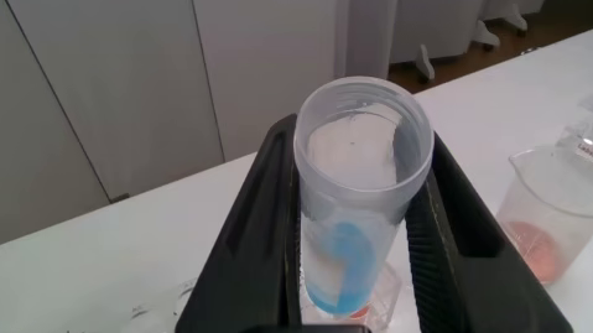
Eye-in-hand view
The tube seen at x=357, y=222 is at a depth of 9.8 cm.
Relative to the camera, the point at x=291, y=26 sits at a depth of 99.3 cm.
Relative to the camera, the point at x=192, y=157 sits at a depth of 136.5 cm.
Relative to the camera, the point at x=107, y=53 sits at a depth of 101.8 cm.
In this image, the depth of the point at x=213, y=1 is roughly 102.2 cm.
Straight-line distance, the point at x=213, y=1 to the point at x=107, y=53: 30.2 cm.
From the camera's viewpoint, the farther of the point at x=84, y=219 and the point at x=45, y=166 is the point at x=45, y=166.
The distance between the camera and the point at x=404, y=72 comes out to 183.0 cm.
